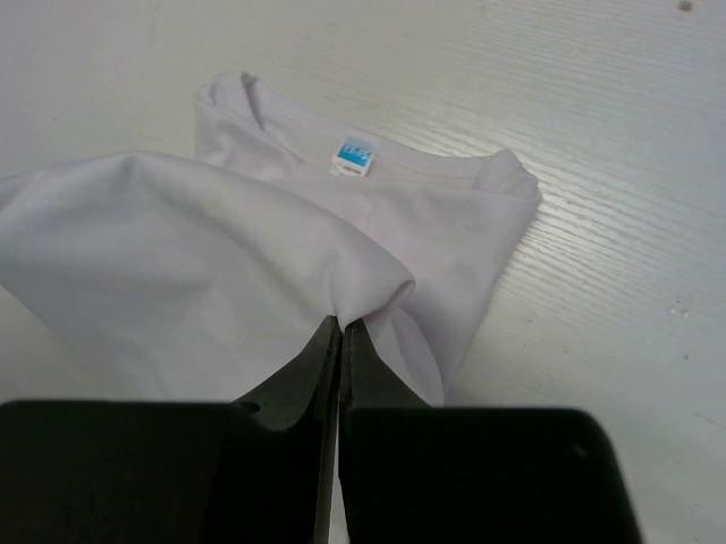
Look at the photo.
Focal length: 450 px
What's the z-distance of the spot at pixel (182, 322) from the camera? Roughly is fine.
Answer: ~9 inches.
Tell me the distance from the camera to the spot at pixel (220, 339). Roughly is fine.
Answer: ~9 inches.
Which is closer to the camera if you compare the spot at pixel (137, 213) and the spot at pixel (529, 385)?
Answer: The spot at pixel (137, 213).
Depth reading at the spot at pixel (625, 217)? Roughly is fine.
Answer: ~9 inches.
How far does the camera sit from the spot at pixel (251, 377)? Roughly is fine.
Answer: ~8 inches.
